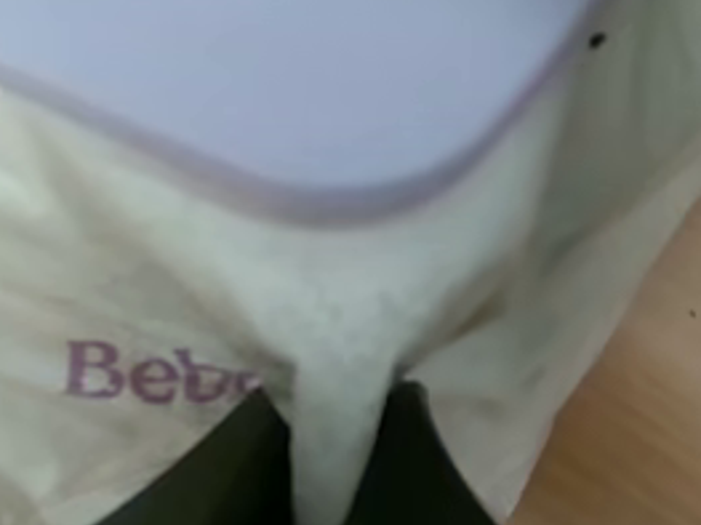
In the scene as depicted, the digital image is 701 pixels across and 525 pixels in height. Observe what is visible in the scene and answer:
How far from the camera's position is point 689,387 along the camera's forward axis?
170 millimetres

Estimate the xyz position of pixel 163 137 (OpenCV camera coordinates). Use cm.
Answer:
(-1.7, -1.2, 9.7)

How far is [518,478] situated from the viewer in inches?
6.26

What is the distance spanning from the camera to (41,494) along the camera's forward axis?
0.15 m

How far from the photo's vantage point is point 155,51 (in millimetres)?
101

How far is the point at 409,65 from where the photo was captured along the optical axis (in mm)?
99

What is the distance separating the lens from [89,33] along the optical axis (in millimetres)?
102

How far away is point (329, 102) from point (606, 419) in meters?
0.09

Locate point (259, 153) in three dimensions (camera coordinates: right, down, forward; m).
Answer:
(-0.008, -0.010, 0.096)

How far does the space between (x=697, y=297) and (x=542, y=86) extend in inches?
3.54

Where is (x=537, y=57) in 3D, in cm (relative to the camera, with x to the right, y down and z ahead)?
(1.8, -2.0, 10.1)

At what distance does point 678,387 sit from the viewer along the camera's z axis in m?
0.17

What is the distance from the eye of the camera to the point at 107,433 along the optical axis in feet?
0.48

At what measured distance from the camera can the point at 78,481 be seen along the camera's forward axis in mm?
151
